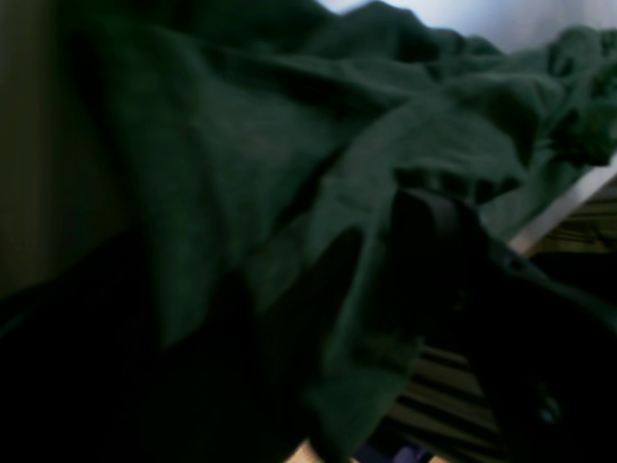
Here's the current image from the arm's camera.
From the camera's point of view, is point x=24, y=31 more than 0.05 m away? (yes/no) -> yes
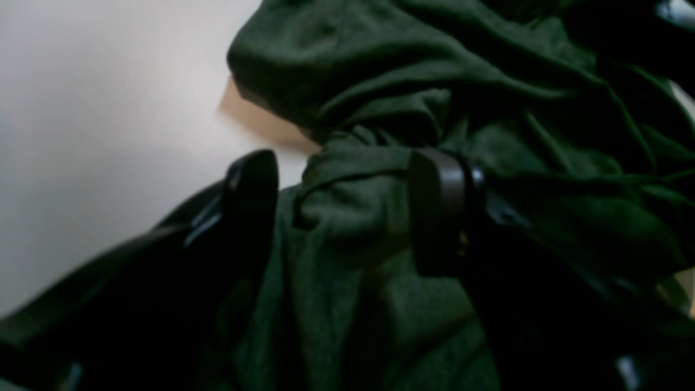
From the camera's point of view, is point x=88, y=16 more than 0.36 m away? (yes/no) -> no
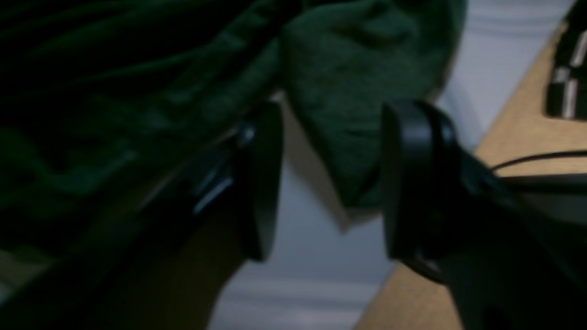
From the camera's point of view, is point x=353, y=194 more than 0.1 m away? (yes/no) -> yes
